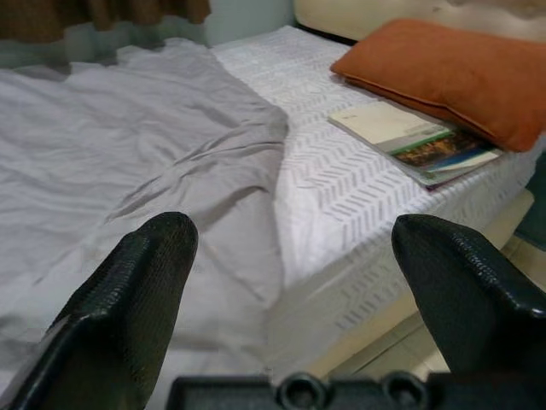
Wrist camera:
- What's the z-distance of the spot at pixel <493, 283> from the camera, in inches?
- 2.5 inches
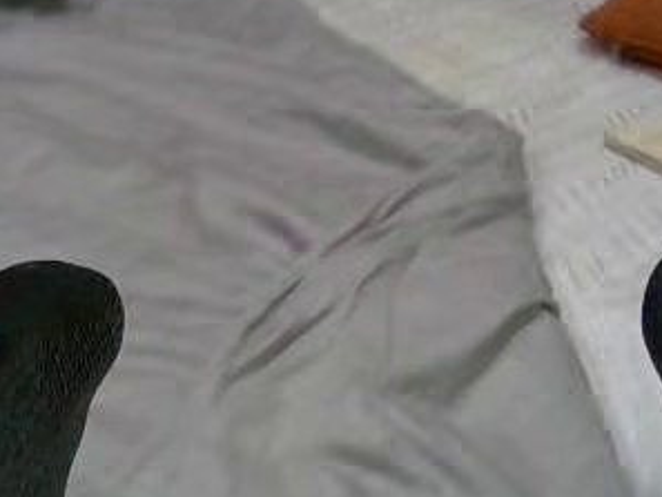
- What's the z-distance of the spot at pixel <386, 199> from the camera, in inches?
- 25.5 inches
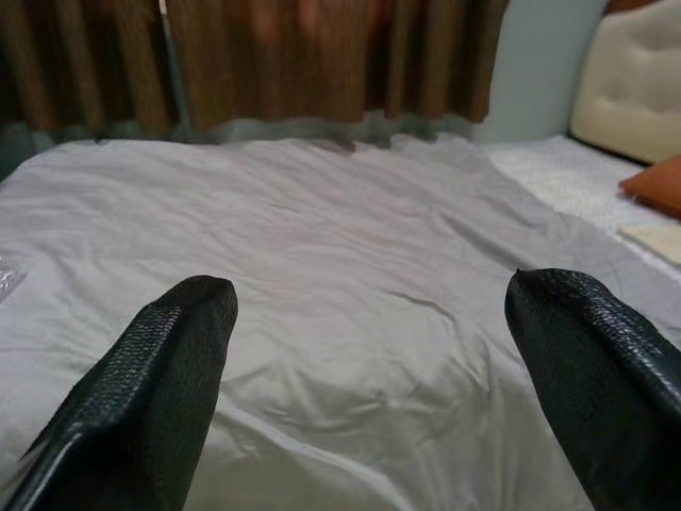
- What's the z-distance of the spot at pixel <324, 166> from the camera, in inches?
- 44.0 inches
